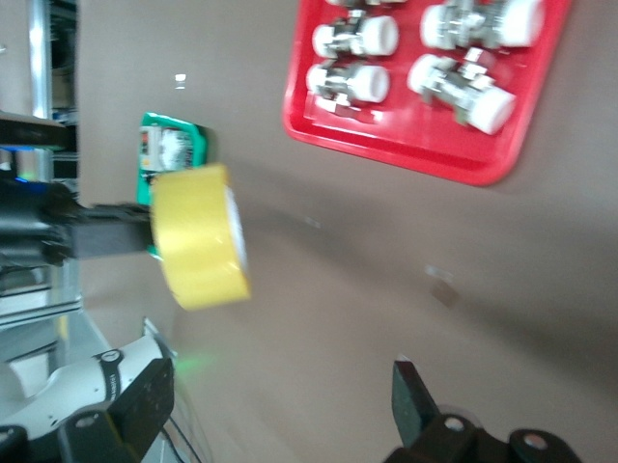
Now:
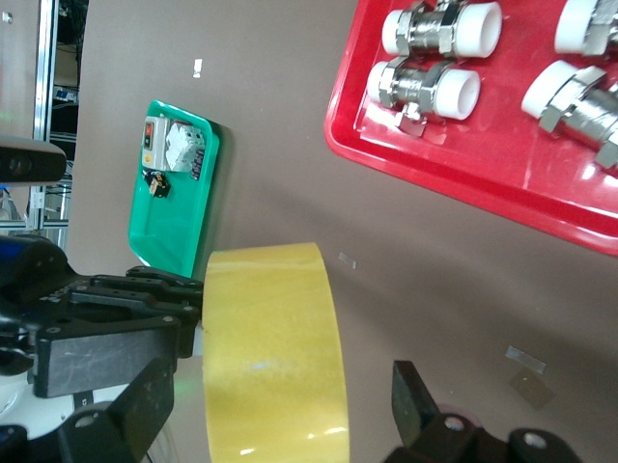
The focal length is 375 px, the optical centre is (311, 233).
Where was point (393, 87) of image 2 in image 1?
[326, 82]
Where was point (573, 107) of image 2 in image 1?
[438, 85]
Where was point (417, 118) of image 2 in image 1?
[347, 104]
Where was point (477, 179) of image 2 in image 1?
[393, 145]
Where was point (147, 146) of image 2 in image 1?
[144, 151]
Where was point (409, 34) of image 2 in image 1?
[334, 42]
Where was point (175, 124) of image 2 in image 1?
[166, 131]
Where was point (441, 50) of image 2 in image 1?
[356, 52]
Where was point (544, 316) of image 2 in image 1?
[447, 239]
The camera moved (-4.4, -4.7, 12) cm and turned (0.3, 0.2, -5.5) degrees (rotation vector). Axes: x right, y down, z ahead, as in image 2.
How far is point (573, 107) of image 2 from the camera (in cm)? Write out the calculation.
Same point in image 1: (438, 85)
Lens distortion: small
With the camera's turn undone = (438, 85) rotated by (-0.3, -0.2, 5.5) degrees = (450, 100)
Disparity in x = 450 − 573 = -123 px
Pixels from centre = 450 − 311 = 139 px
Depth = (focal length × move right − pixels from centre × move ahead) / disparity = (375 × (-4.4) − 139 × 12) / (-123) = (-1650 − 1668) / (-123) = -3318 / (-123) = 27.0 cm
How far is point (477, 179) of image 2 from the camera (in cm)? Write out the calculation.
Same point in image 1: (393, 145)
Lens distortion: small
With the camera's turn undone = (393, 145) rotated by (-0.3, -0.2, 5.5) degrees = (399, 155)
Disparity in x = 399 − 477 = -78 px
Pixels from centre = 399 − 311 = 88 px
Depth = (focal length × move right − pixels from centre × move ahead) / disparity = (375 × (-4.4) − 88 × 12) / (-78) = (-1650 − 1056) / (-78) = -2706 / (-78) = 34.7 cm
